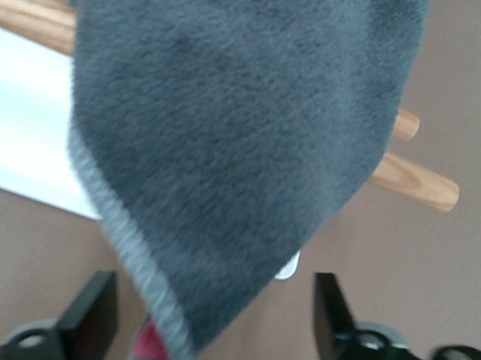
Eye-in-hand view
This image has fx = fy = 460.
Q: How far should the hand move laterally to line up with the towel at (249, 8)?
A: Right: 1.2 cm.
Q: Up or down in the image to point at the towel at (249, 8)?
A: Up.
